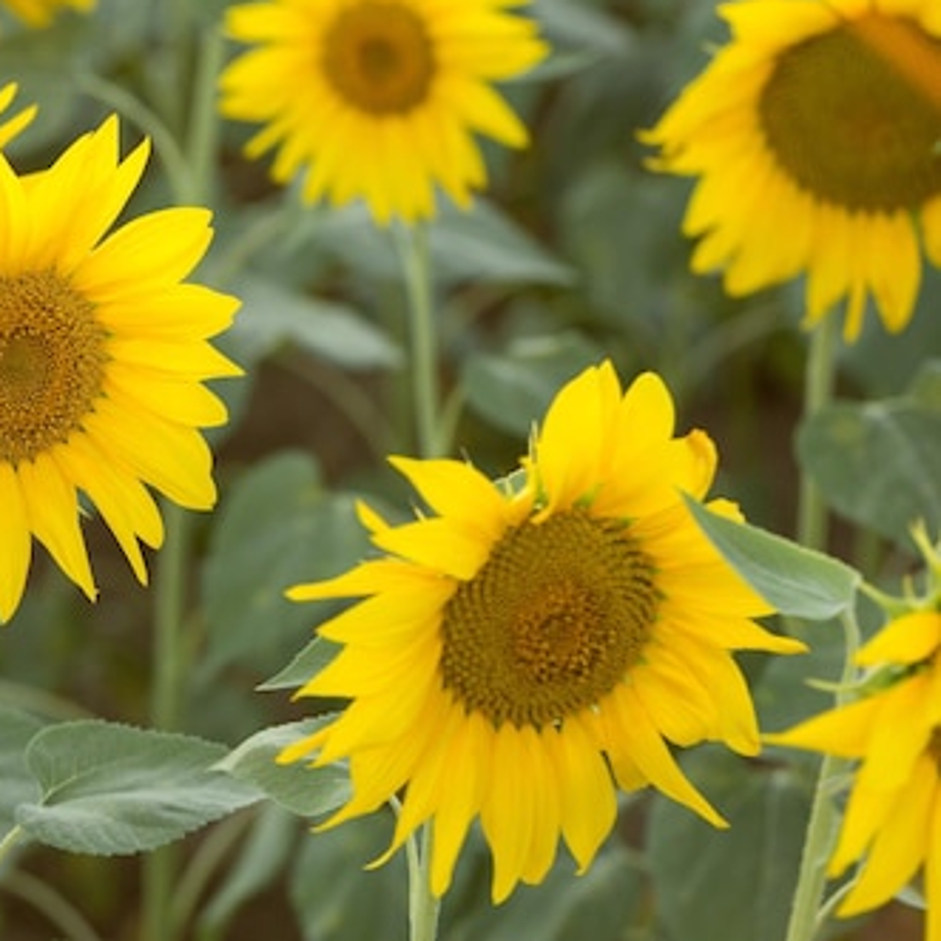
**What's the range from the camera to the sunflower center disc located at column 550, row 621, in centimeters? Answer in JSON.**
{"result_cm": 133.0}

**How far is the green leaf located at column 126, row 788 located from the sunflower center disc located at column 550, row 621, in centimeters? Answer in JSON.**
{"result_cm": 17.6}

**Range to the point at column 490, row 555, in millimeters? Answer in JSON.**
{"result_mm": 1332}

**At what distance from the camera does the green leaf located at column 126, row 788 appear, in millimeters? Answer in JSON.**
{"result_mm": 1428}

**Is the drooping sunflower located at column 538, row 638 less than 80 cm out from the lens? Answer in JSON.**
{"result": false}

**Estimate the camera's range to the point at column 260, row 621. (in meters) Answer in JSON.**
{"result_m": 1.880}

